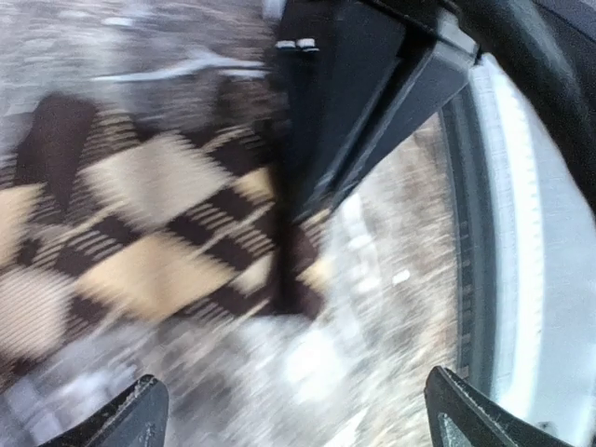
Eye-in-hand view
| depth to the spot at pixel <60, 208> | 10.0 centimeters. |
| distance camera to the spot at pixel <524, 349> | 20.1 centimeters. |
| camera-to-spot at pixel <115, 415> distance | 6.3 centimeters. |
